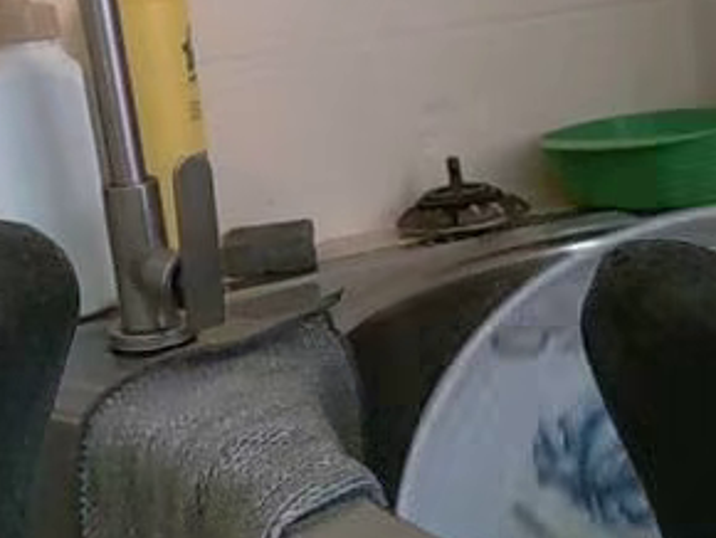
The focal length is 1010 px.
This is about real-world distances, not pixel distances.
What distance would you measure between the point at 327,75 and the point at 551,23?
0.542 ft

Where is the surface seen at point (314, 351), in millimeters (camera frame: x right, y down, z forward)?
(-18, 33, 410)

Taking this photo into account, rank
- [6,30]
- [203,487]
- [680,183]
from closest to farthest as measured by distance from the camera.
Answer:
[203,487] → [6,30] → [680,183]

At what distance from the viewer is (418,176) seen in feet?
2.05

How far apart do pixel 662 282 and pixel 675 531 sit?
0.02 m

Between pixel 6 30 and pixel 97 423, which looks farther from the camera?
pixel 6 30

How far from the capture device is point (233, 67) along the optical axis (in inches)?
22.03

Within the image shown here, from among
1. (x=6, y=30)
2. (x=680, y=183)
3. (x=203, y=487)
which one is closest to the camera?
(x=203, y=487)

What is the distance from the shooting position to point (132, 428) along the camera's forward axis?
35.6 cm

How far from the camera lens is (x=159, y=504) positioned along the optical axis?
33.3 centimetres

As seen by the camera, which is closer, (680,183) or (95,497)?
(95,497)

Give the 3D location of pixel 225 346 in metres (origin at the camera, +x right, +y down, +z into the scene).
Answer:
(-0.053, 0.030, 0.402)

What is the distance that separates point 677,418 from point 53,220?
16.18 inches

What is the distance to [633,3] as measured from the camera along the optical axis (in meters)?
0.68

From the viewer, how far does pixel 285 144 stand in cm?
58.2

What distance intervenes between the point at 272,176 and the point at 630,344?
494mm

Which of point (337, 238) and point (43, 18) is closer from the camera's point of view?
point (43, 18)

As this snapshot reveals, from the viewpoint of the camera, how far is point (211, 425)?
0.34m

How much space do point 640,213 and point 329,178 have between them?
17.8 cm

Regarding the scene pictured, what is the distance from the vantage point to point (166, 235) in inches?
17.07

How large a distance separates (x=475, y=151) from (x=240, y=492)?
0.39 meters

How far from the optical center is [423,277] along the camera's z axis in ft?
1.71

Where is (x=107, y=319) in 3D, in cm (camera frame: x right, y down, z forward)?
(-12.0, 2.4, 47.7)
